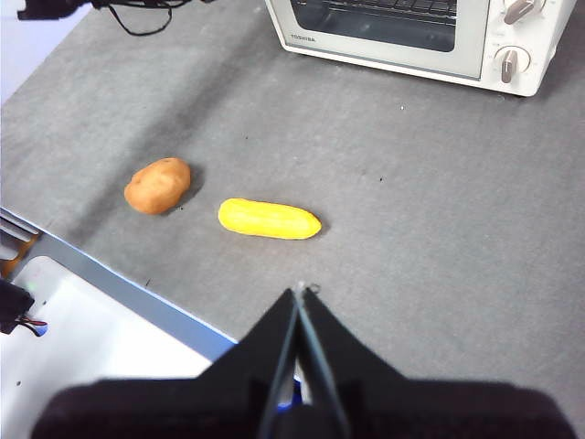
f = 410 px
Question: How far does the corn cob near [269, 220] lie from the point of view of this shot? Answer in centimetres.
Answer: 49.2 cm

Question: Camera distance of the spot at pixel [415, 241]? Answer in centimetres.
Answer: 47.2 cm

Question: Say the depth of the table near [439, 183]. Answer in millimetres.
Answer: 497 mm

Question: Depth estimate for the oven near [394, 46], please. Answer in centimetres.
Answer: 52.8 cm

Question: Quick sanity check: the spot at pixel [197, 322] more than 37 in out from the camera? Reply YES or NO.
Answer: NO

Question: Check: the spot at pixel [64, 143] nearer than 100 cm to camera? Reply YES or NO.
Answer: YES

